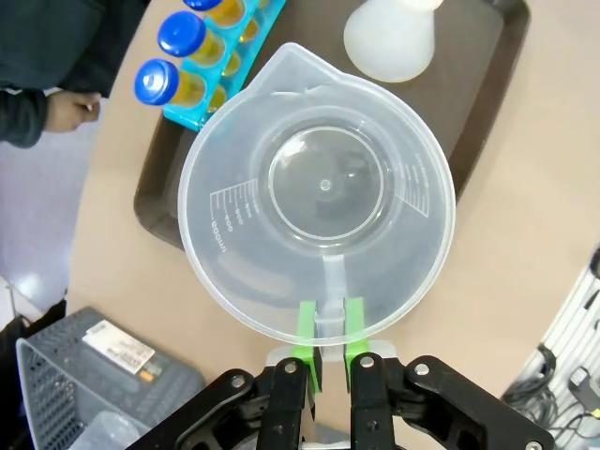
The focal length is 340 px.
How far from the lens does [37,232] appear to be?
145.6 centimetres

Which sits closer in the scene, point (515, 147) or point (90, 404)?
point (515, 147)

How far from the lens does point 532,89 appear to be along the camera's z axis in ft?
0.915

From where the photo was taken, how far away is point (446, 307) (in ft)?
1.126

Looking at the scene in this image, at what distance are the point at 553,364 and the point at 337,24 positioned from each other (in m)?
0.653

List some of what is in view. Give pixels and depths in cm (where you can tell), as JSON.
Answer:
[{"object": "beaker", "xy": [318, 187]}, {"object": "tray", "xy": [488, 85], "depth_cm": 27.3}, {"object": "tube rack", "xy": [192, 114], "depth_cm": 26.3}]

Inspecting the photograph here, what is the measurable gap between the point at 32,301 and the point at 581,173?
2.413m

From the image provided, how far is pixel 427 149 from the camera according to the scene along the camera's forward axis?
0.101 m

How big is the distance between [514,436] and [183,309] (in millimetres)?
373

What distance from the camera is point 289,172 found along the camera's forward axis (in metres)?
0.195

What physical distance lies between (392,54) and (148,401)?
0.402 m

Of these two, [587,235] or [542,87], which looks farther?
[587,235]

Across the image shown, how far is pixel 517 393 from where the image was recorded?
19.29 inches

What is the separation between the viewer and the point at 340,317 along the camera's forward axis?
12.7 centimetres

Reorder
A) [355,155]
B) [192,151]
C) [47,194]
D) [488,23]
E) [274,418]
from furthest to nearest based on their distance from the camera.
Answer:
[47,194] → [488,23] → [355,155] → [192,151] → [274,418]

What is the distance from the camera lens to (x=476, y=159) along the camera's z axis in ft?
0.901

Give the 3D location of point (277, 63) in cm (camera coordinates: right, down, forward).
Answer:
(-0.7, -5.1, 9.5)

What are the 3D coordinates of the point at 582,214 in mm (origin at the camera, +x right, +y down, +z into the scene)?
(327, -19, 301)
